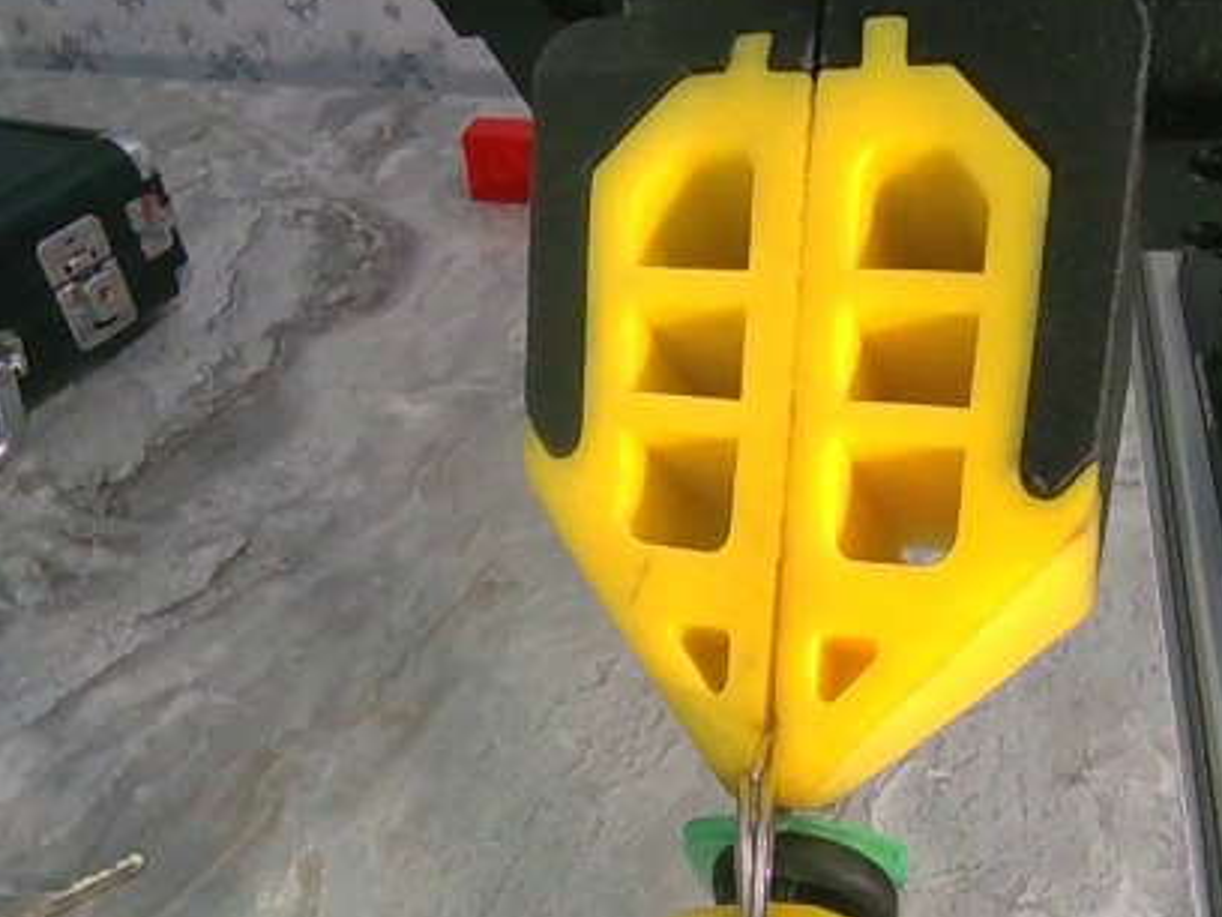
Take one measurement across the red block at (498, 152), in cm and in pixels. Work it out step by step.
Actual size ≈ 3.5 cm
Opposite edges: (498, 118), (498, 202)
Size in pixels = 202 − 118 = 84 px
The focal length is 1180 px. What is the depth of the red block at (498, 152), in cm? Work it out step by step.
Distance = focal length × actual size ÷ size in pixels = 1180 × 3.5 ÷ 84 = 49.2 cm
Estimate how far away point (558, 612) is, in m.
0.330
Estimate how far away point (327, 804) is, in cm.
28.2
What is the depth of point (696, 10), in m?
0.103
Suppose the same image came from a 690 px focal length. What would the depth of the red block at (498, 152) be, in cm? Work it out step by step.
Distance = focal length × actual size ÷ size in pixels = 690 × 3.5 ÷ 84 = 28.8 cm
